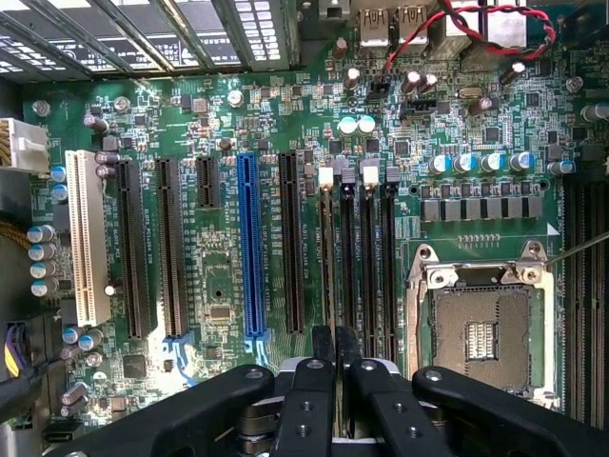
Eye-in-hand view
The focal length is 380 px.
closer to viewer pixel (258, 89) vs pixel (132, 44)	Pixel (132, 44).
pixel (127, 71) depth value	185 millimeters.
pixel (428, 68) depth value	188 millimeters.
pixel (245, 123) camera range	191 millimeters.
